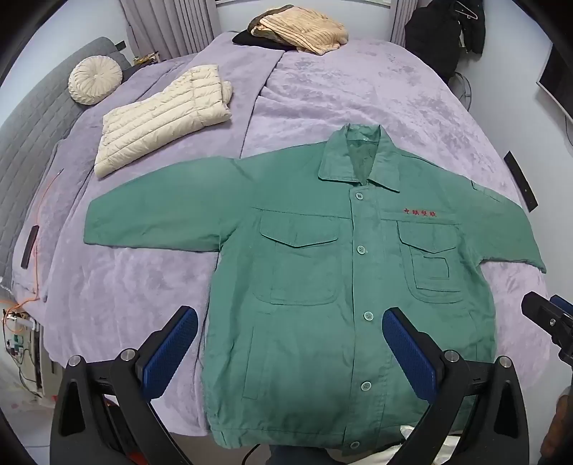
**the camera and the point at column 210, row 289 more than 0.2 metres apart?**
Yep

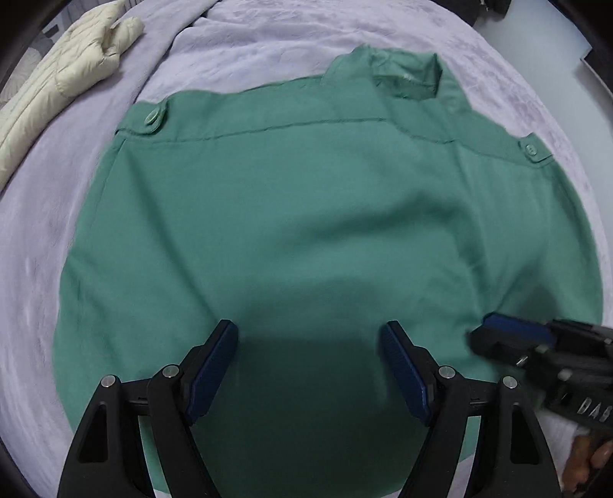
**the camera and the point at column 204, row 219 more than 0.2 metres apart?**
Nope

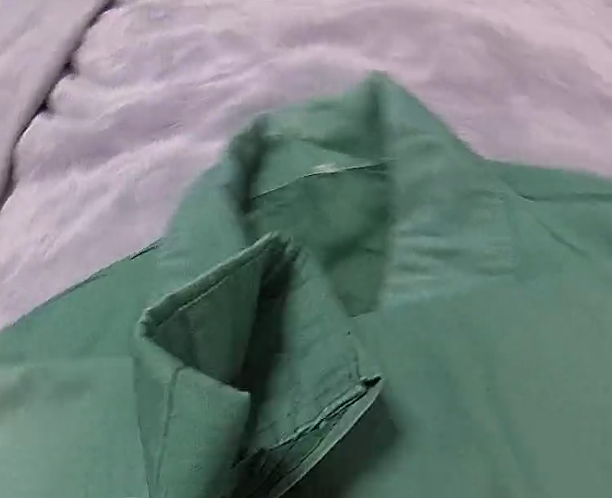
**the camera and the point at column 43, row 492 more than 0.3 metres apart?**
Nope

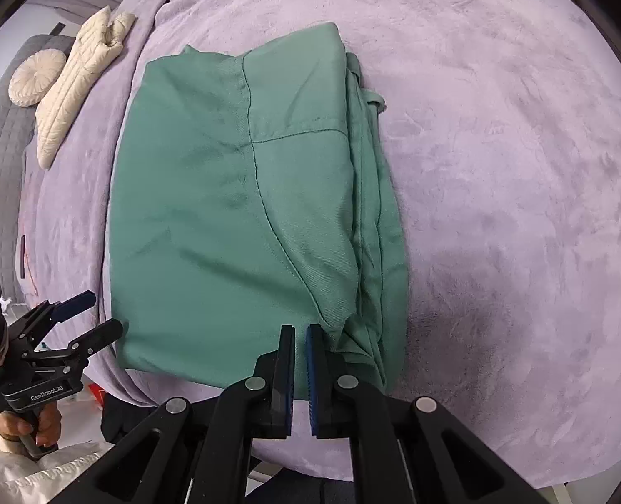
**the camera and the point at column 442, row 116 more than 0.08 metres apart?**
Yep

